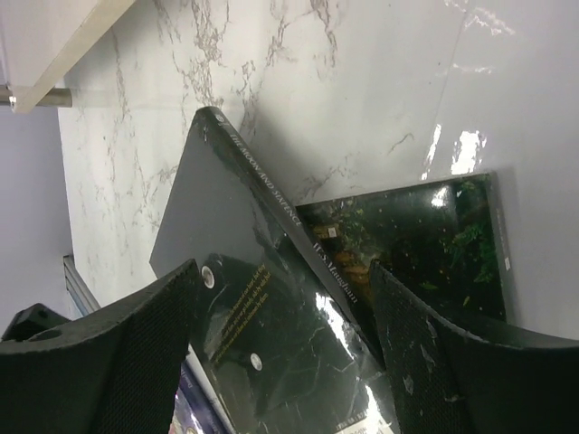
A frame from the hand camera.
Tell me how far into the scene the point at (562, 213) sits, measured from the camera.
A: 24.9cm B: 11.3cm C: 36.8cm D: 16.8cm
B: 11.3cm
Tell me how far into the scene the point at (327, 49) sits, measured from the camera.
A: 49.4cm B: 34.4cm C: 16.7cm D: 23.9cm
C: 16.7cm
Tell me how far into the scene the point at (284, 148) sits, measured from the camera.
A: 10.3cm B: 38.6cm C: 5.3cm D: 20.0cm
D: 20.0cm
Tell me how far into the scene the point at (380, 339) sits, measured from the camera.
A: 44.2cm B: 7.3cm C: 13.4cm D: 24.3cm
C: 13.4cm
